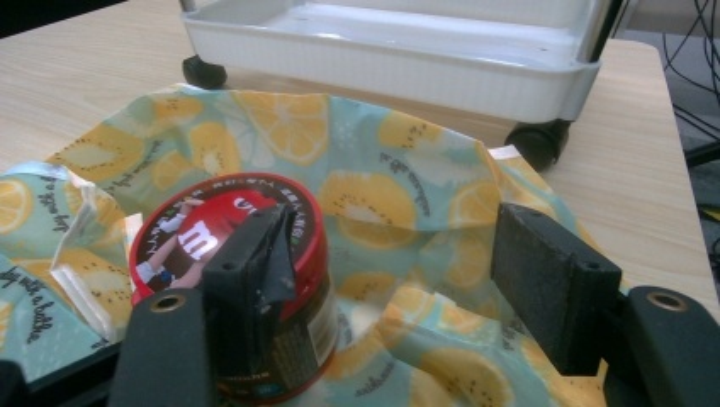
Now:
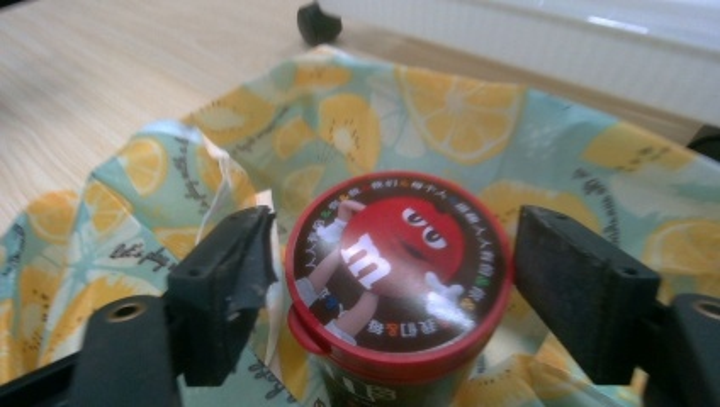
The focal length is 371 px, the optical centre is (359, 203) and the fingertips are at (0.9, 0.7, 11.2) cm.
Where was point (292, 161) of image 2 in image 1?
[168, 190]
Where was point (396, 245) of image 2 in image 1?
[224, 225]
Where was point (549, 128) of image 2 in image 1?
[348, 122]
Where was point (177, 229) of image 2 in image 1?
[42, 259]
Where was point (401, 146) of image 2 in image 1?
[256, 159]
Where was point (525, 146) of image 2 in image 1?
[337, 140]
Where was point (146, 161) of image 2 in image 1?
[8, 201]
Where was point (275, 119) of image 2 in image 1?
[149, 153]
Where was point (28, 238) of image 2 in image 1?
out of view
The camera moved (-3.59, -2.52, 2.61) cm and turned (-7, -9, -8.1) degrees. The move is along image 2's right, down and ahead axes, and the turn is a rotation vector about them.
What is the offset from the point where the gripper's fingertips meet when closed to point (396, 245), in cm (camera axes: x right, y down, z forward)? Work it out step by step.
Same point in image 1: (224, 225)
Lens distortion: small
Corrected for the turn = (224, 225) rotated by (7, 9, 8.1) degrees = (288, 165)
Shift in x = 288 - 396 = -108 px
Pixels from centre = 288 - 359 = -71 px
Depth = (focal length * move right - pixels from centre * move ahead) / shift = (371 * (-3.59) - (-71) * 2.61) / (-108) = (-1331.89 - (-185.31)) / (-108) = -1146.58 / (-108) = 10.6 cm
Right of the camera = (x - centre x) * depth / focal length = (396 - 359) * 10.6 / 371 = 1.1 cm
Down from the camera = (y - centre y) * depth / focal length = (245 - 203) * 10.6 / 371 = 1.2 cm
Offset = (right, down, depth) - fingertips = (1.1, 1.2, 10.6) - (0.9, 0.7, 11.2) = (0.2, 0.5, -0.6) cm
Would closing now pinch that exact spot? yes
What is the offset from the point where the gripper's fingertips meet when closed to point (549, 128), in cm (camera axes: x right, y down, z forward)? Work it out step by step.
Same point in image 1: (348, 122)
Lens distortion: small
Corrected for the turn = (348, 122) rotated by (7, 9, 8.1) degrees = (423, 75)
Shift in x = 423 - 549 = -126 px
Pixels from centre = 423 - 359 = 64 px
Depth = (focal length * move right - pixels from centre * move ahead) / shift = (371 * (-3.59) - 64 * 2.61) / (-126) = (-1331.89 - 167.04) / (-126) = -1498.93 / (-126) = 11.9 cm
Right of the camera = (x - centre x) * depth / focal length = (549 - 359) * 11.9 / 371 = 6.1 cm
Down from the camera = (y - centre y) * depth / focal length = (128 - 203) * 11.9 / 371 = -2.4 cm
Offset = (right, down, depth) - fingertips = (6.1, -2.4, 11.9) - (0.9, 0.7, 11.2) = (5.2, -3.1, 0.7) cm
Would closing now pinch that exact spot? no
